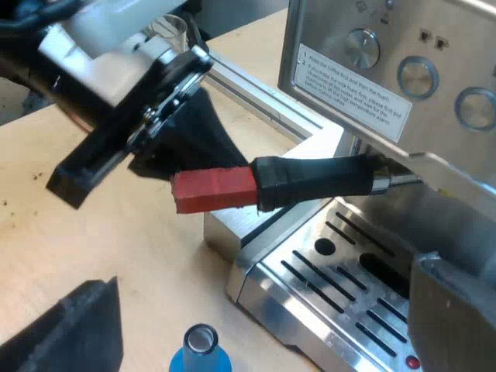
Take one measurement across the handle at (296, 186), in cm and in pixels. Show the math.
Real size ≈ 3.0 cm
Edge pixels: (292, 159), (299, 202)
Size in pixels = √((299 - 292)² + (202 - 159)²) = 44 px
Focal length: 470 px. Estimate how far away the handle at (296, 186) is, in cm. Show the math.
Distance from the camera = focal length · real size / size in pixels = 470 · 3.0 / 44 = 32.0 cm
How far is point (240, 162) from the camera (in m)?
0.305
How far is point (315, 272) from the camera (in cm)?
40.0
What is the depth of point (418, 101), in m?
0.224
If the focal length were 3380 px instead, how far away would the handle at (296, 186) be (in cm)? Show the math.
Distance from the camera = focal length · real size / size in pixels = 3380 · 3.0 / 44 = 230.5 cm
